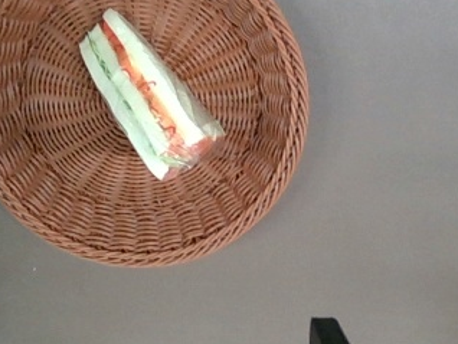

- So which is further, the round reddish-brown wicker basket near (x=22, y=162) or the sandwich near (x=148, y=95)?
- the round reddish-brown wicker basket
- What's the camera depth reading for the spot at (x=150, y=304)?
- 60.4 centimeters
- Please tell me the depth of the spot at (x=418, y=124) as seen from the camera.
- 55.1 centimeters
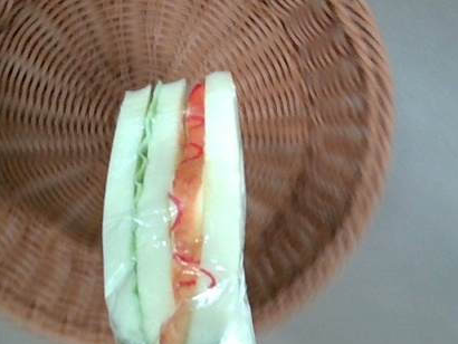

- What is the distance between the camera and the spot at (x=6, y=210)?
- 29.8 centimeters
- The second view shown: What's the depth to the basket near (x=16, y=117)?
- 28.1 centimeters
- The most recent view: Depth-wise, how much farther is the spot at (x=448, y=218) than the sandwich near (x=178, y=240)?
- 20.8 centimeters
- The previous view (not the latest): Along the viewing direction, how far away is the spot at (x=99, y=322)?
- 60.9 centimeters
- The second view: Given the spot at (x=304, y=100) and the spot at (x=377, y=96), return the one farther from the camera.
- the spot at (x=304, y=100)
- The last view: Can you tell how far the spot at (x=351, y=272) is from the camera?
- 35.0 centimeters
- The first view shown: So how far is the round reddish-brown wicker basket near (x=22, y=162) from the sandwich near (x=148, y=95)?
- 16.1 centimeters
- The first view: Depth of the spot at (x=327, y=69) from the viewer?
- 52.7 centimeters
